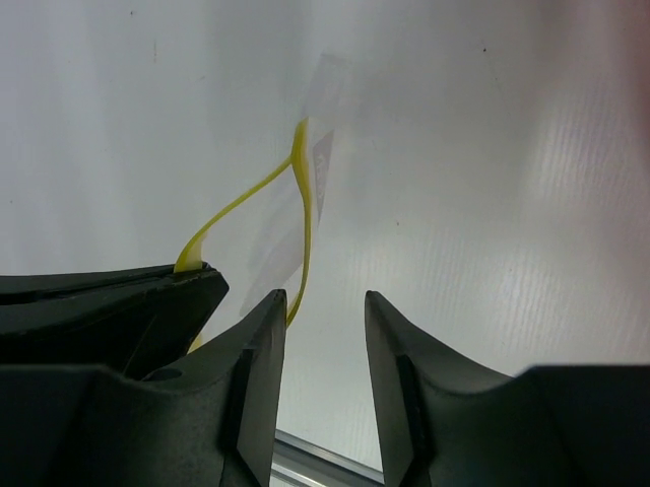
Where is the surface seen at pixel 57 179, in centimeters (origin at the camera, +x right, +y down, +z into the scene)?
(-26.7, -6.8, 38.6)

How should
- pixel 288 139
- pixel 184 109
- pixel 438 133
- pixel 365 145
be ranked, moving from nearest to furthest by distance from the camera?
pixel 438 133, pixel 365 145, pixel 288 139, pixel 184 109

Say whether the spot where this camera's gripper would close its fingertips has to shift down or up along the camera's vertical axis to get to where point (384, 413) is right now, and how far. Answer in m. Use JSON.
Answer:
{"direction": "down", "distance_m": 0.024}

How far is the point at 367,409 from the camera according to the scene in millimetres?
310

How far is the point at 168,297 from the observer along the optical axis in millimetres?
137

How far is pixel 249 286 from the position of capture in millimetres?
323

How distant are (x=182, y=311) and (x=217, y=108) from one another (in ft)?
0.61

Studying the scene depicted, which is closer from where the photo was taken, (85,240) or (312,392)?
(312,392)

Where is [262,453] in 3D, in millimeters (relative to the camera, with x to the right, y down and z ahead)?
(-16, 50, 97)

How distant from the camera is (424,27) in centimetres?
21.1

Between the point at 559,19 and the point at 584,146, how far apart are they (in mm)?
61

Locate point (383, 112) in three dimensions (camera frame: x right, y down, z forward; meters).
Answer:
(0.032, -0.080, 0.234)

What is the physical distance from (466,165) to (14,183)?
0.46 metres

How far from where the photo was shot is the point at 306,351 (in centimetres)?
31.9

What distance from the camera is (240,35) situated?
0.26 meters

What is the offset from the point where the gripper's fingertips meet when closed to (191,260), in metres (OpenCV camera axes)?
(-0.051, -0.015, 0.004)

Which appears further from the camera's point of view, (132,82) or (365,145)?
(132,82)

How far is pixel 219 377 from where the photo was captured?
0.07m

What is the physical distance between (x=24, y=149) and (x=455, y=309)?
1.419ft

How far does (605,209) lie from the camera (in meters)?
0.20

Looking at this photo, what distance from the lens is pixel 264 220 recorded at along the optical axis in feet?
0.97

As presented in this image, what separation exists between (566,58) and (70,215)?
0.43m

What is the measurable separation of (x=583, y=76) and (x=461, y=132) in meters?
0.06

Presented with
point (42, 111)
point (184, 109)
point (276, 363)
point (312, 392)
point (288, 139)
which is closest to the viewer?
point (276, 363)

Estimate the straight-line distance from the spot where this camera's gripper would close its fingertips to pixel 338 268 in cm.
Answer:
13.2

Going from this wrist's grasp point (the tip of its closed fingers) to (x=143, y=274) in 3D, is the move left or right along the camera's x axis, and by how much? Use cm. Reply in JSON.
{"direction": "left", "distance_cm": 6.3}

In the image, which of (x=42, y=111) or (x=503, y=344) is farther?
(x=42, y=111)
